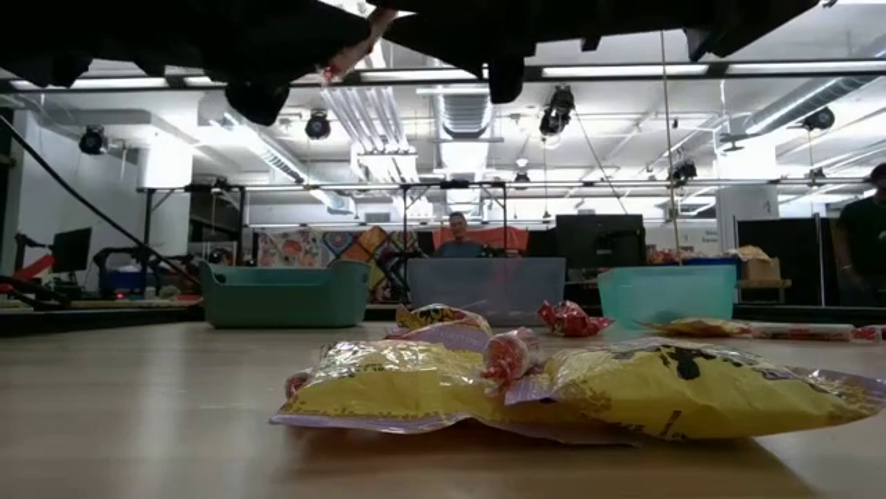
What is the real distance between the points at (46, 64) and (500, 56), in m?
0.308
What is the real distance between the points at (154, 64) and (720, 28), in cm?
34.6
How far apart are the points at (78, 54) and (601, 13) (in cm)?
32.3
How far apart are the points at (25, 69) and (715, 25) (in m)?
0.409
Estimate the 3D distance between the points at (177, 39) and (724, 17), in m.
0.313
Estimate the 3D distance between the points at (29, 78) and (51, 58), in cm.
2.2
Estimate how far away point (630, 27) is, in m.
0.286
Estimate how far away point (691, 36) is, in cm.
29.0
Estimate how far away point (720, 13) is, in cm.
26.0
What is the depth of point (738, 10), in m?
0.264
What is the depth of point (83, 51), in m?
0.276
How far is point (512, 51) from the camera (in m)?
0.346
